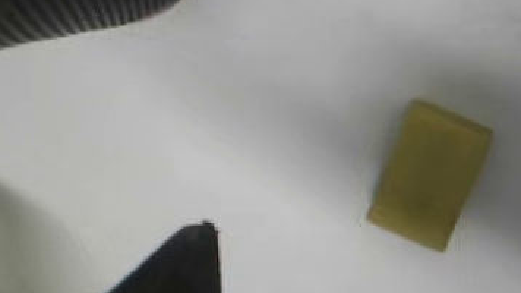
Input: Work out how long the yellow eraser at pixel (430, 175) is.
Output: It measures roughly 3.5 centimeters.
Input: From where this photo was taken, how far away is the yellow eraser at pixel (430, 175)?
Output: Around 18.5 centimeters.
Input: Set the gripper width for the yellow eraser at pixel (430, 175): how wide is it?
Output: Maybe 2.2 centimeters.
